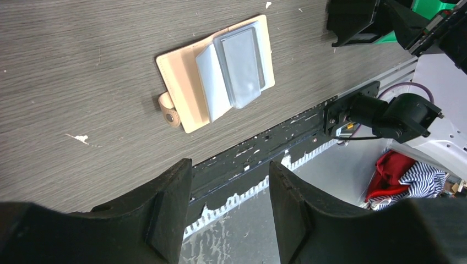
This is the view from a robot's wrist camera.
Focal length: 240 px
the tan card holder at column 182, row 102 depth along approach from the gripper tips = 0.133 meters
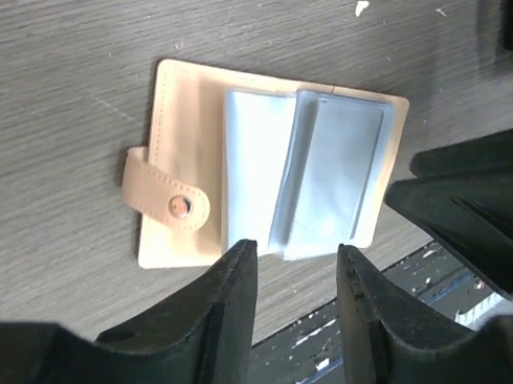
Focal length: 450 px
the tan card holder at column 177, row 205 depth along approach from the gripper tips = 0.041 meters
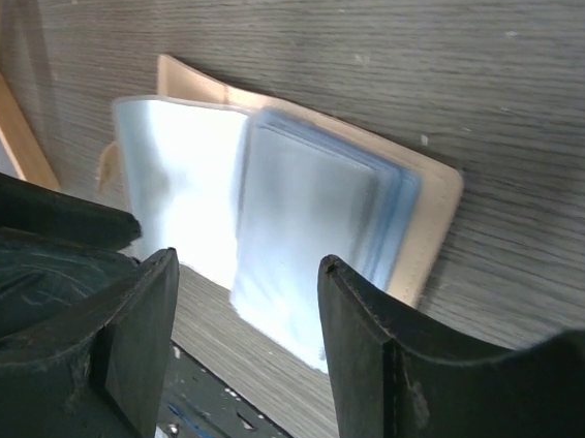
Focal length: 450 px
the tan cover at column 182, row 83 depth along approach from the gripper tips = 0.105 meters
